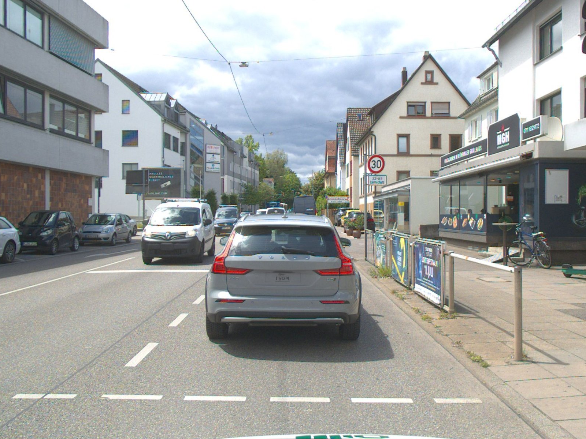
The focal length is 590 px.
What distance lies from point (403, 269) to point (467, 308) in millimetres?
3003

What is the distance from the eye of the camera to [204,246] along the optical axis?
17.9 metres

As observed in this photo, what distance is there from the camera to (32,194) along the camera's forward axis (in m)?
27.8

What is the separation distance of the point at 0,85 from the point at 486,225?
20.7 metres

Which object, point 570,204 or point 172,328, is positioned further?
point 570,204

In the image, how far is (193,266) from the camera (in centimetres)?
1657

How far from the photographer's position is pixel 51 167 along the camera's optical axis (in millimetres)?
28261

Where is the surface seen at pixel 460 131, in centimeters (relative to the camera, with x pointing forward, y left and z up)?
(4775, -1369, 683)

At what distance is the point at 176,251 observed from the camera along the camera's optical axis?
57.6 ft

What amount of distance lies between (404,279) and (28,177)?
21198 millimetres

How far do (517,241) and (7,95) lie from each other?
24.9 metres

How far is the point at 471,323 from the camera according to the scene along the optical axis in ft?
25.8

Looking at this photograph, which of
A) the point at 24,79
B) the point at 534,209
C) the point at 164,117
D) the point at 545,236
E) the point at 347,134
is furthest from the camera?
the point at 347,134

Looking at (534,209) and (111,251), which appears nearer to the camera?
(534,209)

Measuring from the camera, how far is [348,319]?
6.18m

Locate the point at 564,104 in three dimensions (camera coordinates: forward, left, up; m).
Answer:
(20.36, -9.51, 3.84)

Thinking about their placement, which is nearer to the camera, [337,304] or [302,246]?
[337,304]

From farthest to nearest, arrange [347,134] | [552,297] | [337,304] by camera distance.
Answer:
1. [347,134]
2. [552,297]
3. [337,304]

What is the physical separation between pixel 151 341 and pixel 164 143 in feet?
187

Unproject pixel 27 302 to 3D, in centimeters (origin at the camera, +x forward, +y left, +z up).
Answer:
(1013, 448, -133)

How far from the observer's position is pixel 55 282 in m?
13.3

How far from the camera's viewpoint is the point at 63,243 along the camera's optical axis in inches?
889

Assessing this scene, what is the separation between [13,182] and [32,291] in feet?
54.0
